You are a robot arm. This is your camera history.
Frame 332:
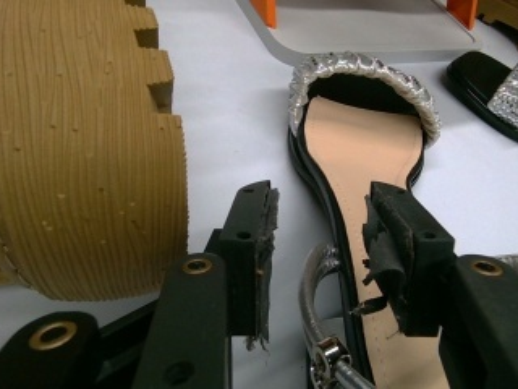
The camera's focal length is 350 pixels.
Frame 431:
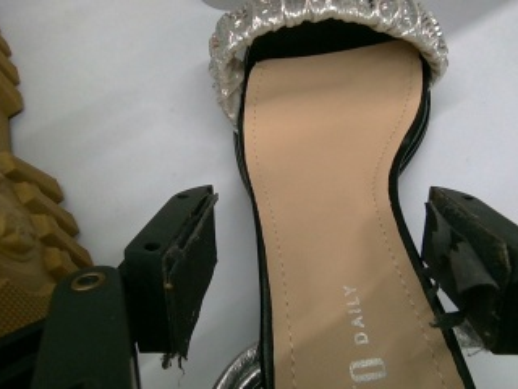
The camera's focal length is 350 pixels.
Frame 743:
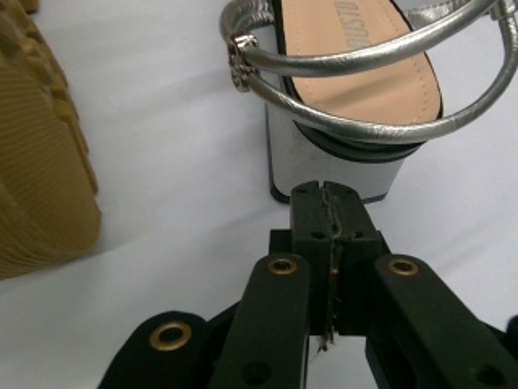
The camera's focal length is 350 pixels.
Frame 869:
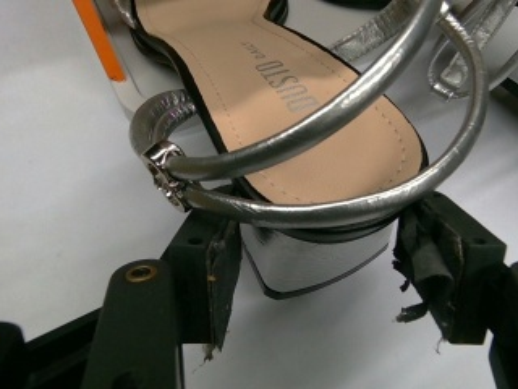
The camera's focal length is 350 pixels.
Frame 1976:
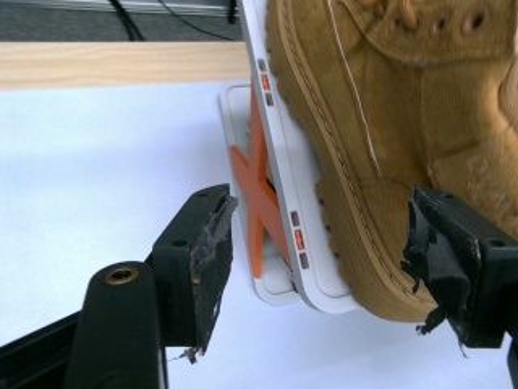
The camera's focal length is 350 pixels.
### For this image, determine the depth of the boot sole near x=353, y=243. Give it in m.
0.193 m

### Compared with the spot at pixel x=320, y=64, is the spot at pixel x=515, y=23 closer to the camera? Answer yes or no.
yes

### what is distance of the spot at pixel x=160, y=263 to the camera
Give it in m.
0.074 m

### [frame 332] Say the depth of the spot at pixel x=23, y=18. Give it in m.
0.088 m

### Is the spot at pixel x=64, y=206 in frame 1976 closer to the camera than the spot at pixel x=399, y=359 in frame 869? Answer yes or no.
no

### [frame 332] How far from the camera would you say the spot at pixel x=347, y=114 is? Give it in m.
0.212 m

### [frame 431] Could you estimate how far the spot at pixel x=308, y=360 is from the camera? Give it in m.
0.088 m

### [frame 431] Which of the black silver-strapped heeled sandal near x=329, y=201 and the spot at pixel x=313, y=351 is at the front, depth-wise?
the spot at pixel x=313, y=351

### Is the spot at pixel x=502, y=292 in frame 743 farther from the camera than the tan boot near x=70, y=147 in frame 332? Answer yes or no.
yes

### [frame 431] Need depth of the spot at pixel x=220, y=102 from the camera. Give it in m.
0.147 m

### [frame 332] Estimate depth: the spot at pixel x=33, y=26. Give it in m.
0.087 m

